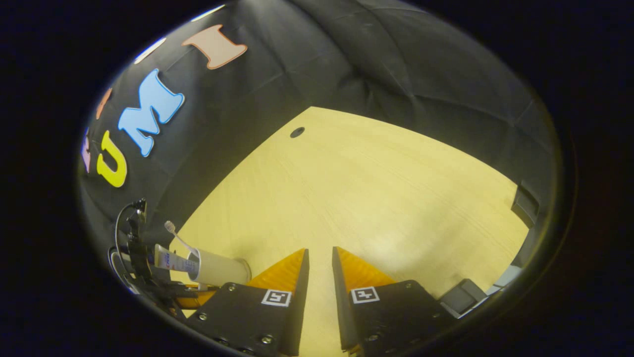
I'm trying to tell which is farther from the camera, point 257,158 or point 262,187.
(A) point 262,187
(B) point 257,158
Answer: B
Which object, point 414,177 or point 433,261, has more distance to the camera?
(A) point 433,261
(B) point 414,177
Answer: B
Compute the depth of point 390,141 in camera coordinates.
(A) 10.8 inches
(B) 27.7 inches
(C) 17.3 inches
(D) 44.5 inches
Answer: A
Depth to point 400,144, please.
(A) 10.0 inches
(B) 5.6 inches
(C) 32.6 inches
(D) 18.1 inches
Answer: A
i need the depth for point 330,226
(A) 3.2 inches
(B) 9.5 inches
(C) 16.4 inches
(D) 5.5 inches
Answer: B
